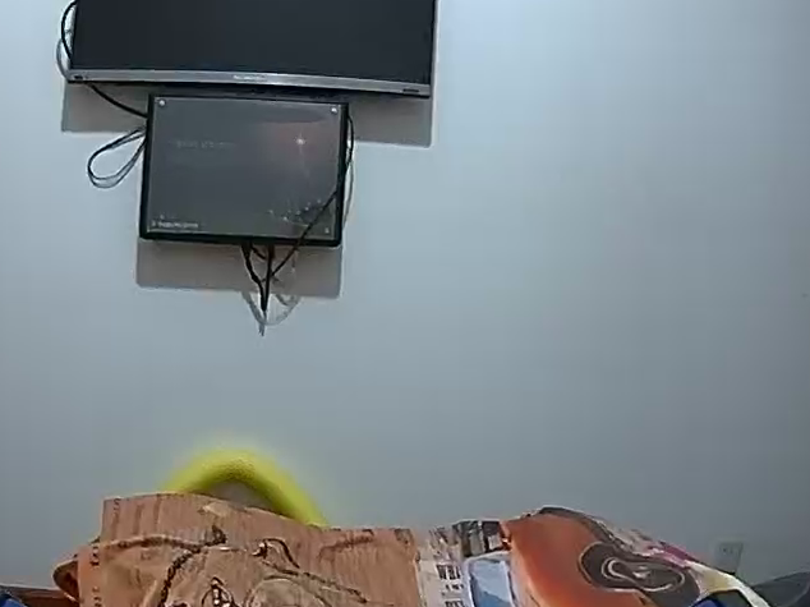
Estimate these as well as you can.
<question>Is the smaller screen skinnier than 61 centimetres? Return a boolean.</question>
<answer>true</answer>
<question>Identify the direction, left or right, in which the smaller screen must move to be horizontally centred in the picture.</question>
<answer>right</answer>
